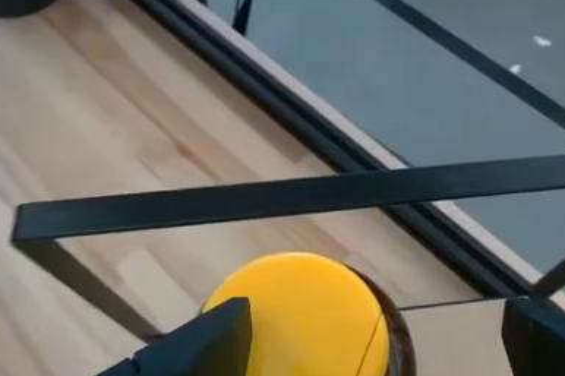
1. In image terms, is the yellow cap located at <297, 351> left of the end effector? Write 1 for yes and 0 for no.
1
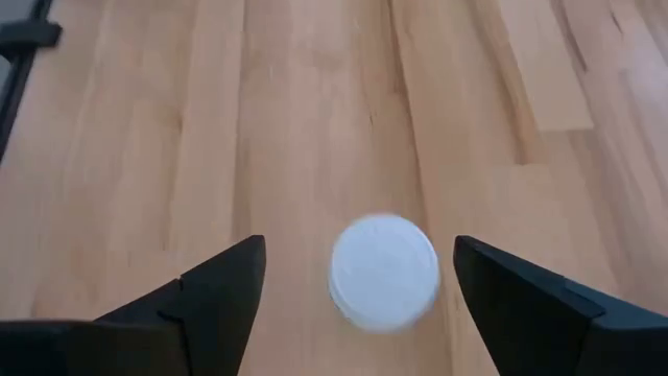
2. In image terms, is the white-capped bottle left of the end effector? Write 1 for yes and 0 for no.
0
